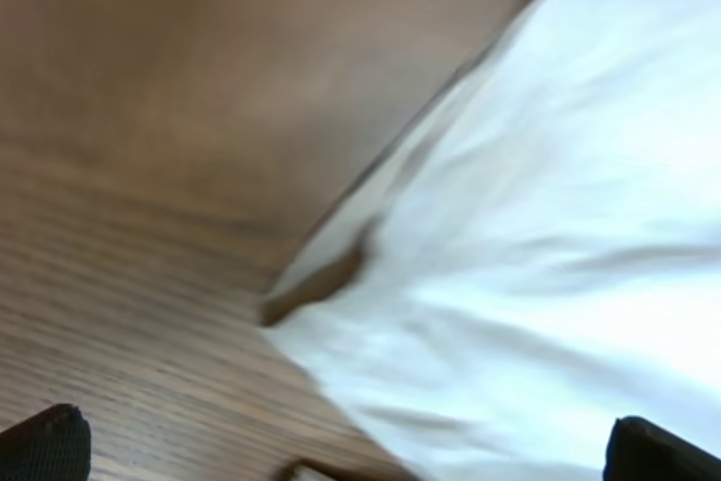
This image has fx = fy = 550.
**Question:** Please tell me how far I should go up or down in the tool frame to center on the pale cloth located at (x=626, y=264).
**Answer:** The gripper should go 3.8 cm down.

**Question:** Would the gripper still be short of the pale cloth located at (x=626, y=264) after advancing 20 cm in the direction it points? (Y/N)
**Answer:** N

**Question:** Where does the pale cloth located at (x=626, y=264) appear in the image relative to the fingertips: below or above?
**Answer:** The pale cloth located at (x=626, y=264) appears above the fingertips in the image.

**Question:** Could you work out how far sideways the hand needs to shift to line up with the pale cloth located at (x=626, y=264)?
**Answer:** Maybe 11.9 cm to the right.

